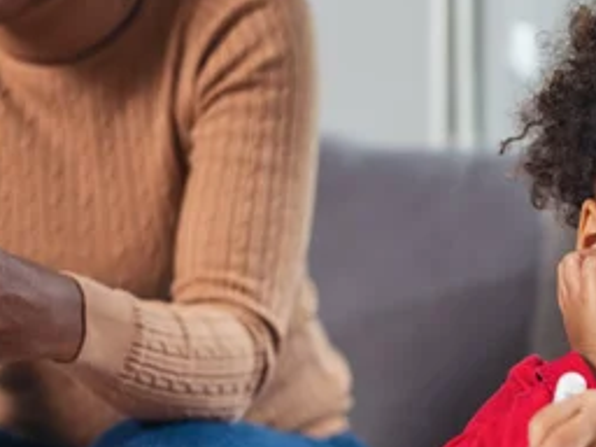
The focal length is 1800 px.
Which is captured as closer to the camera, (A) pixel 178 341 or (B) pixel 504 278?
(A) pixel 178 341

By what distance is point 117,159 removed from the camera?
150 centimetres

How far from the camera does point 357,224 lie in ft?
6.05

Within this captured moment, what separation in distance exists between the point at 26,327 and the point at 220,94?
0.35 m

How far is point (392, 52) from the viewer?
2.53 metres

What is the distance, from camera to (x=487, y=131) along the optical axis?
8.21 ft

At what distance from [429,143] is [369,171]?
0.61 m

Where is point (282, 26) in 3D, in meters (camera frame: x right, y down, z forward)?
(-0.01, -0.16, 1.49)

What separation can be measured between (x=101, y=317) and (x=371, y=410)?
1.75 ft

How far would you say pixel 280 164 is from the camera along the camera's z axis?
1447 millimetres

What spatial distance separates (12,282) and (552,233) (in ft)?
2.31

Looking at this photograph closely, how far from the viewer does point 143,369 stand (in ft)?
4.25

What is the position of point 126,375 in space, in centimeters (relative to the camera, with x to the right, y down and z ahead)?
(-12, 11, 129)

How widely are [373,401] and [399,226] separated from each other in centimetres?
19

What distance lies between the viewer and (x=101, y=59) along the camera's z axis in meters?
1.52

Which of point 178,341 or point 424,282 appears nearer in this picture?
point 178,341

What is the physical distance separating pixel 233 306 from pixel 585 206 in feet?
1.45

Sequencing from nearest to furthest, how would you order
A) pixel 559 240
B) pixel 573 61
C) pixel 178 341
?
pixel 573 61
pixel 178 341
pixel 559 240

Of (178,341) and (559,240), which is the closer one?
(178,341)

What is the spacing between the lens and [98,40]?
1516mm

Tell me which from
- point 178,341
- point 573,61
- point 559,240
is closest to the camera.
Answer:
point 573,61

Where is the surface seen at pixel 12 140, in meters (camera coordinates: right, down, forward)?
(-0.24, -0.07, 1.51)

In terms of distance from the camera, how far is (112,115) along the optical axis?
151 cm
